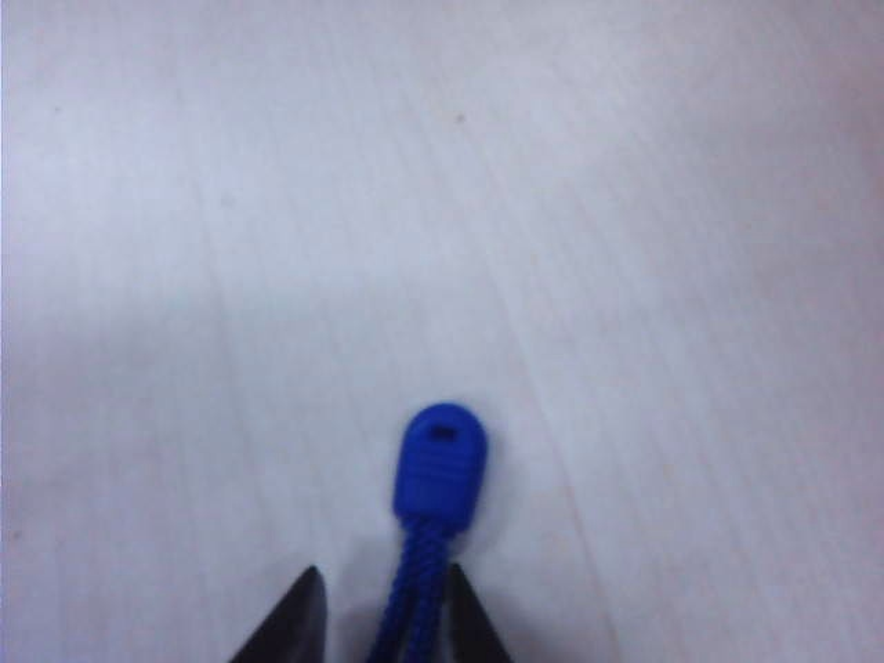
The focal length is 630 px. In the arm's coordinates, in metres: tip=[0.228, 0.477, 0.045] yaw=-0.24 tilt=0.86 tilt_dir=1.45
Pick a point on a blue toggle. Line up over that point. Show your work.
Blue toggle: pixel (439, 463)
Where the gripper would land: (398, 571)
Error right in the picture ≈ 0.007 m
Error up in the picture ≈ 0.017 m
Picture right, in the arm's axes = (cos(yaw), sin(yaw)) = (cos(-0.24), sin(-0.24)) = (0.971, -0.238)
Picture up, in the arm's axes = (-sin(yaw), cos(yaw)) = (0.238, 0.971)
Move = error right · picture right + error up · picture up = 0.007 · (0.971, -0.238) + 0.017 · (0.238, 0.971) = (0.011, 0.015) m
Target = tip + move = (0.228, 0.477) + (0.011, 0.015) = (0.239, 0.492) m
Length of the move = √(0.011² + 0.015²) = 0.019 m
Lined up already (within 0.02 m)? 0.019 < 0.02, so yes
